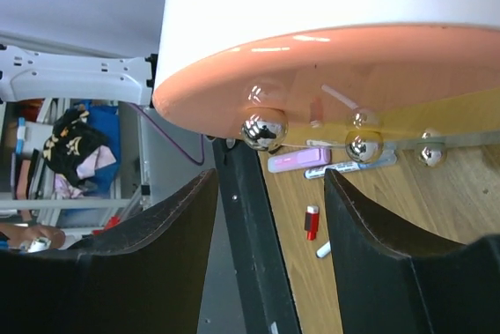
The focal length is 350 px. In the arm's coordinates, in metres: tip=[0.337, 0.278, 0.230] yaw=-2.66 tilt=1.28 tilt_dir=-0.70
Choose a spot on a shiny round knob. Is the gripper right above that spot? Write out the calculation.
Shiny round knob: pixel (265, 126)
Going straight down, the gripper lands at: (483, 187)
Gap right in the picture ≈ -0.006 m
Gap up in the picture ≈ 0.023 m
Picture right, in the arm's axes = (cos(yaw), sin(yaw)) = (cos(-2.66), sin(-2.66)) = (-0.886, -0.463)
Picture up, in the arm's axes = (-sin(yaw), cos(yaw)) = (0.463, -0.886)
Move = gap right × picture right + gap up × picture up = -0.006 × (-0.886, -0.463) + 0.023 × (0.463, -0.886) = (0.016, -0.018) m
Target = tip + move = (0.337, 0.278) + (0.016, -0.018) = (0.353, 0.260) m
Length of the move = √(0.016² + (-0.018)²) = 0.024 m
Lined up (within 0.02 m)? 0.024 ≥ 0.02, so no
